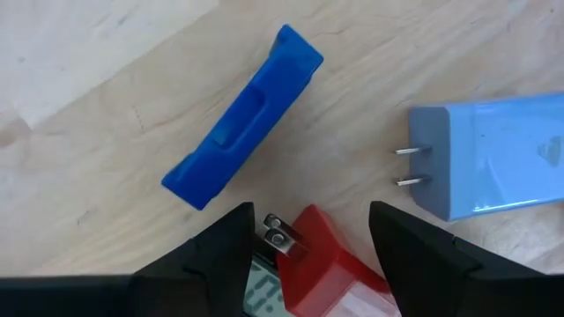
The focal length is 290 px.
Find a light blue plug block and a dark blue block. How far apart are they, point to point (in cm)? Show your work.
Light blue plug block: pixel (493, 158), depth ≈ 10.5 cm
Dark blue block: pixel (242, 115), depth ≈ 8.8 cm
Gap in the image plane ≈ 9.2 cm
Depth gap = 10.5 - 8.8 = 1.7 cm
Straight-line distance = √(gap in the image plane² + depth gap²) = √(9.2² + 1.7²) = 9.4 cm
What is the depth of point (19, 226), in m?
0.118
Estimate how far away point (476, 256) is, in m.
0.063
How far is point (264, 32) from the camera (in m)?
0.112
